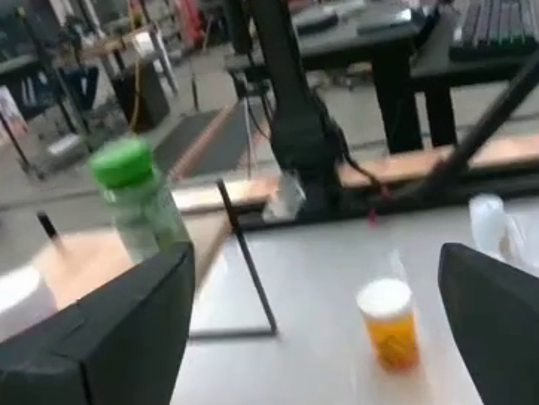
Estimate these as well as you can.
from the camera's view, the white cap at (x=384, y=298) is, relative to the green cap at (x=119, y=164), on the right.
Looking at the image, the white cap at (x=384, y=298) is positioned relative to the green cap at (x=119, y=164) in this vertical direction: down.
